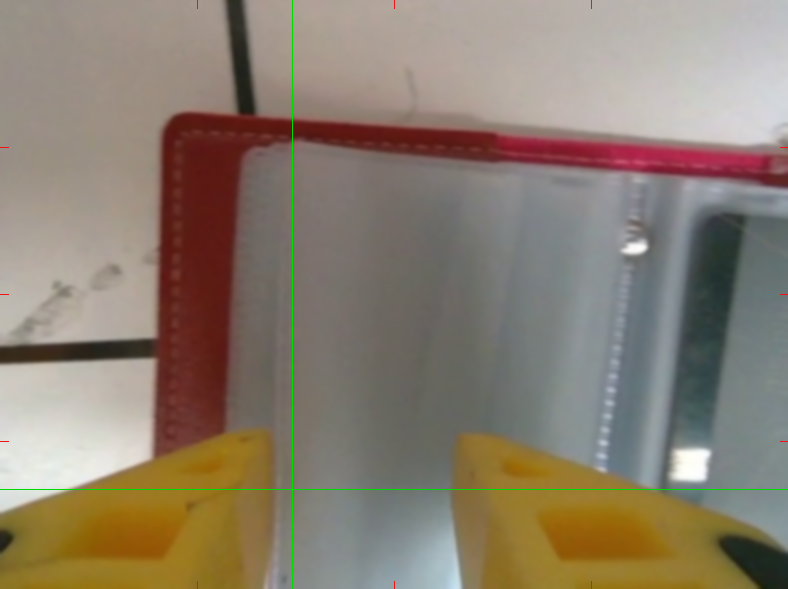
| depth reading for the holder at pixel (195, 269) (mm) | 124 |
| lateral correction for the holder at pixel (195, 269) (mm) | left 31 |
